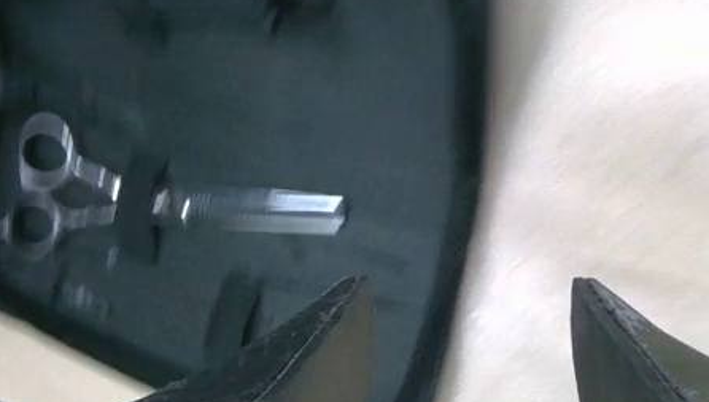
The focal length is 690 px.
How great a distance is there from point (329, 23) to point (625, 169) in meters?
0.105

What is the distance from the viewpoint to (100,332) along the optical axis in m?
0.294

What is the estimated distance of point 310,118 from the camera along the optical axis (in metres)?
0.240

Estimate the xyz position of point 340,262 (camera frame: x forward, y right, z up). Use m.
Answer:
(0.245, -0.004, -0.021)

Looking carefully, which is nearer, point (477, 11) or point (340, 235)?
point (477, 11)

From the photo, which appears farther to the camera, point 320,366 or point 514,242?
point 514,242

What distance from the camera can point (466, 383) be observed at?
235 millimetres

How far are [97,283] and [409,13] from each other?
16.9 centimetres

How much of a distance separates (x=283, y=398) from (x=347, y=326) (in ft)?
0.105

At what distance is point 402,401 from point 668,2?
15.4 centimetres

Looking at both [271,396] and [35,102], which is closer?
[271,396]

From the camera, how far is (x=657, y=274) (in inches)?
7.89

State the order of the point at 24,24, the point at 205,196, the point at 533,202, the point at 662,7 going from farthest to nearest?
the point at 24,24 → the point at 205,196 → the point at 533,202 → the point at 662,7

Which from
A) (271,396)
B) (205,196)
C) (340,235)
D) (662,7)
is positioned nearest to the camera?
(271,396)

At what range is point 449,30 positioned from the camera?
203 mm

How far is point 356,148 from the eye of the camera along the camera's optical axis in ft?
0.769

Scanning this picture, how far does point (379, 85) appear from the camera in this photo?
0.737 feet

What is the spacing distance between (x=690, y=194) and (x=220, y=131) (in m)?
0.164

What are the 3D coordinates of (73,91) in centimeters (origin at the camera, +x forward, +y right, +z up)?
(28.7, -10.6, 4.3)

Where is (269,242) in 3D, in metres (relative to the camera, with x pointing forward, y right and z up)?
(0.257, -0.029, -0.015)

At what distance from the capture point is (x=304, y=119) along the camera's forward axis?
9.52 inches

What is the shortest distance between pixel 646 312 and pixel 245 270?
0.467ft

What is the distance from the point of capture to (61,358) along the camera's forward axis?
0.322 meters
